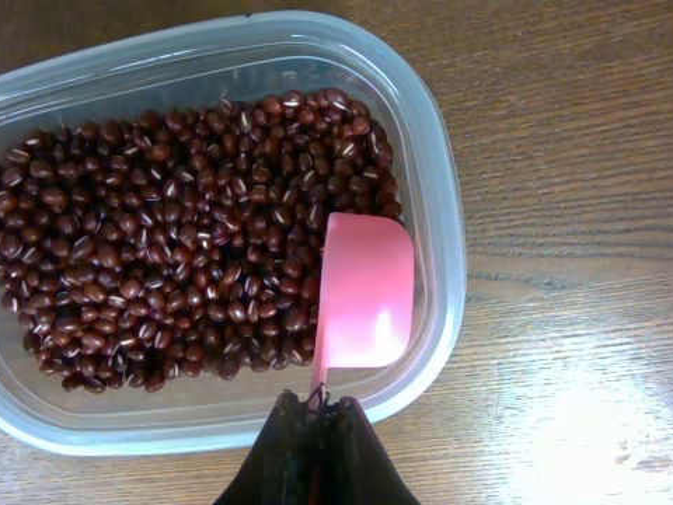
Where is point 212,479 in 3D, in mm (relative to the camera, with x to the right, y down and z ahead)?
(-63, 115, 229)

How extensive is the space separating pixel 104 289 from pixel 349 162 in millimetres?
95

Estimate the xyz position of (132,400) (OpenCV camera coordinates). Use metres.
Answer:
(-0.072, 0.052, 0.158)

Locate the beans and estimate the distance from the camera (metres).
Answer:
(163, 240), 0.156 metres

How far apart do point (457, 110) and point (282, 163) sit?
0.077m

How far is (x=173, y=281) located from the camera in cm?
16.0

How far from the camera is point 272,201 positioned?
15.8 cm

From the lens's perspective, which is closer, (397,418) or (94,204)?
(94,204)

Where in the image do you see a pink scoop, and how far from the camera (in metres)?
(365,286), 0.112 metres

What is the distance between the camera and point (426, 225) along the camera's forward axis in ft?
0.404

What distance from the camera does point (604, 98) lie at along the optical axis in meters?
0.177

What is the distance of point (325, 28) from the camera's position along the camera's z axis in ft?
0.374

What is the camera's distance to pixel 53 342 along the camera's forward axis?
15.7 cm

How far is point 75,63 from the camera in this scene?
0.120m

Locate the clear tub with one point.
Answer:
(435, 155)

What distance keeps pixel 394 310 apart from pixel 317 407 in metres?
0.037

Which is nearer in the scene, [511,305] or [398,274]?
[398,274]

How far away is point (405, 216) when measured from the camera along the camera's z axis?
5.87 inches

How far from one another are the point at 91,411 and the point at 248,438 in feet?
0.191

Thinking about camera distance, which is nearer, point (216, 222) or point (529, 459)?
point (216, 222)
